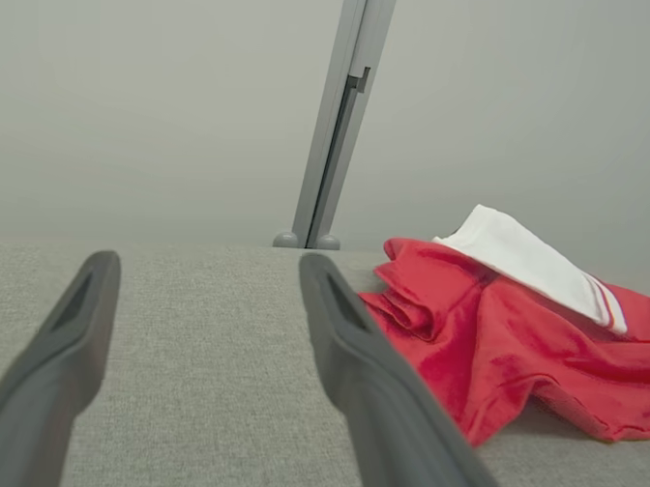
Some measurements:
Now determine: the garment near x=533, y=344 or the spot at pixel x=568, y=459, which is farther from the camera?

The garment near x=533, y=344 is the farther one.

